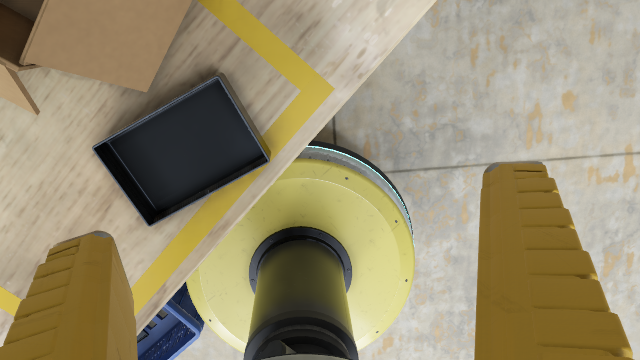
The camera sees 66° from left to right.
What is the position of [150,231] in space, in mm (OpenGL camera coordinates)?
(-122, -37, -353)

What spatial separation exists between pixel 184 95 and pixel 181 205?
7.6cm

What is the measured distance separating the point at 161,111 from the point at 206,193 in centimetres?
6.2

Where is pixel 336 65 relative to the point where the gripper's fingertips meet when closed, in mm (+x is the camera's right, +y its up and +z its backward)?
(17, 93, -154)

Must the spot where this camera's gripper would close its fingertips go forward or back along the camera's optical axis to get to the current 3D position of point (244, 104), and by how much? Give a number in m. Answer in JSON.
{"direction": "forward", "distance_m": 0.160}

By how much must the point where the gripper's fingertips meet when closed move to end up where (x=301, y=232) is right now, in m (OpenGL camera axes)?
(-0.028, -0.079, -0.739)

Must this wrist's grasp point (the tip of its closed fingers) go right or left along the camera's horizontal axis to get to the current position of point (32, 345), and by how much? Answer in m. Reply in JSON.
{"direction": "left", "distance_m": 0.053}

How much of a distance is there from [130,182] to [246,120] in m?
0.094

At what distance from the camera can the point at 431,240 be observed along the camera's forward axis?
1230 mm

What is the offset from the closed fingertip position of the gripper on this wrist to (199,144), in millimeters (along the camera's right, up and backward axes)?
(-76, 42, -165)

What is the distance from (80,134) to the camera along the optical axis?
329mm

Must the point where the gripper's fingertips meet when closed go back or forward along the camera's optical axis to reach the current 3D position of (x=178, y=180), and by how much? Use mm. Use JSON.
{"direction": "forward", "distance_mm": 172}

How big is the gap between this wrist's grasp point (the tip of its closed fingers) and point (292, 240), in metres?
0.737

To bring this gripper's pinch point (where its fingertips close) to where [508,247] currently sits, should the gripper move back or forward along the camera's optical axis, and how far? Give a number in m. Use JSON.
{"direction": "back", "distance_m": 0.061}

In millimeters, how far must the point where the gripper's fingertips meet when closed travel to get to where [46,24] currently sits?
163

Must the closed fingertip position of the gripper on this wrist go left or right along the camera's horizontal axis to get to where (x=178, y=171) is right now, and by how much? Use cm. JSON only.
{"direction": "left", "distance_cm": 9.1}

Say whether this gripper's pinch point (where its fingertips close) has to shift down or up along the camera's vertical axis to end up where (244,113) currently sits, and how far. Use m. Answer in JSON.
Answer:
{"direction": "up", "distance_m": 0.061}

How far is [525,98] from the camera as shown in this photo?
112.6 cm

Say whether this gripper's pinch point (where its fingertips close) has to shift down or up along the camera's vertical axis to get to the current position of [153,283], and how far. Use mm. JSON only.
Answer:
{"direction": "down", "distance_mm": 59}

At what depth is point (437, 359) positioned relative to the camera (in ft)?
4.411
